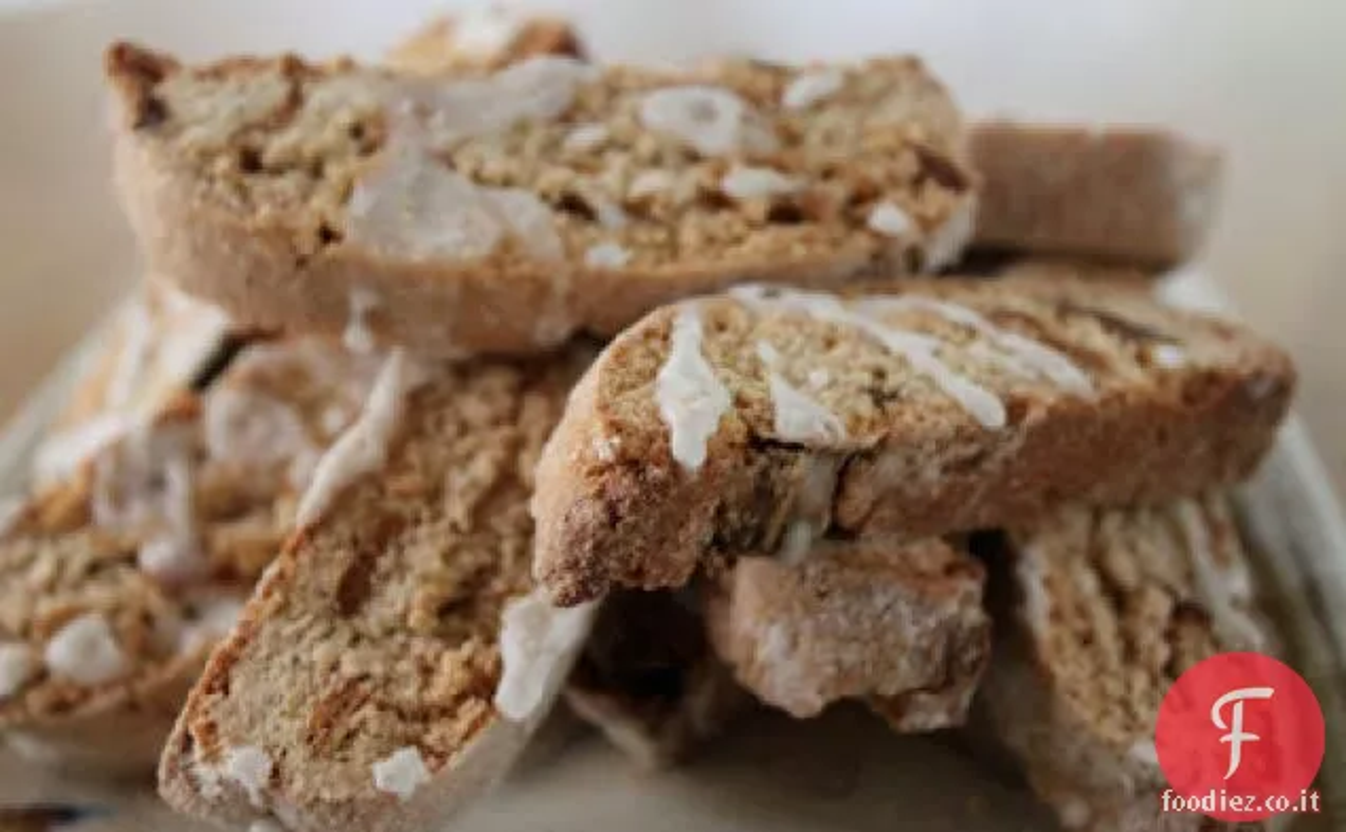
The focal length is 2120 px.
width (the biscotti slice seen at x=525, y=191) (inches):
1.3
the biscotti slice seen at x=525, y=191 longest visible dimension (inches):
3.9
